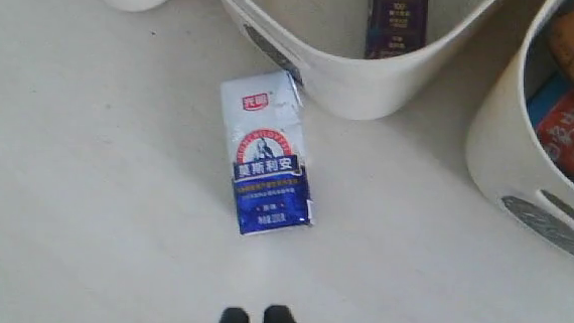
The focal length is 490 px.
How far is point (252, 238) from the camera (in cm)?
36.2
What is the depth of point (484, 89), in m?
0.34
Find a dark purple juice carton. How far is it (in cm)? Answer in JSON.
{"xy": [398, 18], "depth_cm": 31.9}
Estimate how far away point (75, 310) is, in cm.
38.2
